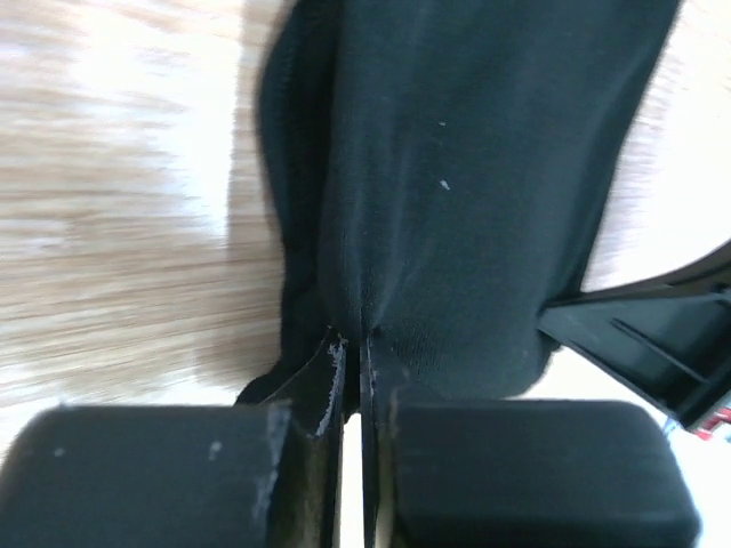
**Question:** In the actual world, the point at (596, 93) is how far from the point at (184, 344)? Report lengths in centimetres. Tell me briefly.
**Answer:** It's about 21 cm.

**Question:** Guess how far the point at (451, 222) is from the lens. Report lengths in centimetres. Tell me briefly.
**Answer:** About 18 cm from the camera.

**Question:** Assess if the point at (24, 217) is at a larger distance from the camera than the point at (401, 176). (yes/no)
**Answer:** no

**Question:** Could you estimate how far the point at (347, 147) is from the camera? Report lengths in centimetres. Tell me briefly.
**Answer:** 14 cm, roughly.

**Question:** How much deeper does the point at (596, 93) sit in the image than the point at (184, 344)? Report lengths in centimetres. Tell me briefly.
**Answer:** by 8 cm

